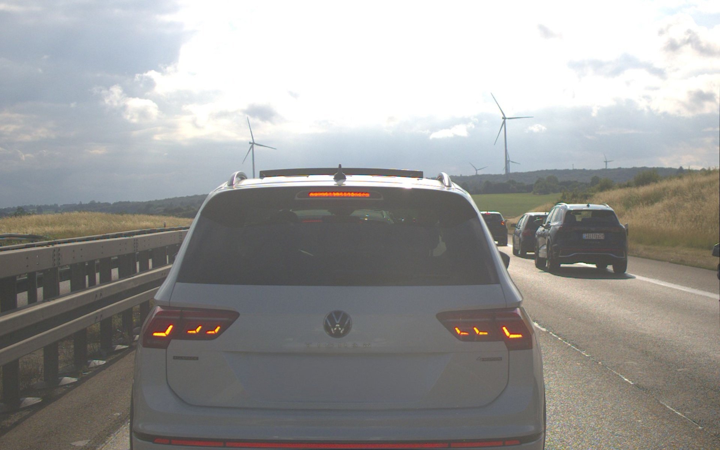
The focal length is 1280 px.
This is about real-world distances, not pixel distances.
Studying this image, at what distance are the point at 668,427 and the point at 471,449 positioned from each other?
4180 millimetres

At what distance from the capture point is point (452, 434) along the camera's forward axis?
16.4 feet

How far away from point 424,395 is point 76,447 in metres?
3.71

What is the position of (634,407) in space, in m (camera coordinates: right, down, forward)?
(2.08, 1.40, 9.66)

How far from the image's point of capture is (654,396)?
10388 mm

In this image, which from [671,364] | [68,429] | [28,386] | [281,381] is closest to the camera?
[281,381]

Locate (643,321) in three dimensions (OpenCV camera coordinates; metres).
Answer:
(3.88, 1.36, 17.42)

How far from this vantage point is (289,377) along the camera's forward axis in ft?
16.9

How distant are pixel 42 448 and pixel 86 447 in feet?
1.02

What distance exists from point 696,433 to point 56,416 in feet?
15.1

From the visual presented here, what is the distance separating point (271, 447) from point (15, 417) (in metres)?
5.53

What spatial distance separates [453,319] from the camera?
5.07 m

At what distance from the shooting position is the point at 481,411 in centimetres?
508

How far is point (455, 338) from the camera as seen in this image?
5153mm

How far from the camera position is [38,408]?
1016 cm

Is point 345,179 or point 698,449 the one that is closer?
point 345,179

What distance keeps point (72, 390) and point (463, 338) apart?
6.88 meters

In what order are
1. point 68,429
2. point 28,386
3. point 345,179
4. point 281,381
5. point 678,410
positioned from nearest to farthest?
point 281,381, point 345,179, point 68,429, point 678,410, point 28,386

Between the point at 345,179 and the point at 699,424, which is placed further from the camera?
the point at 699,424

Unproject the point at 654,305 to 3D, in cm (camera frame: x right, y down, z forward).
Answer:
(471, 134, 2038)

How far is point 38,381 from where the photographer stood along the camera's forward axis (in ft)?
38.5

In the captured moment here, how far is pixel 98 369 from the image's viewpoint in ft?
41.2

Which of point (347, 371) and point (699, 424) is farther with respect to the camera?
point (699, 424)
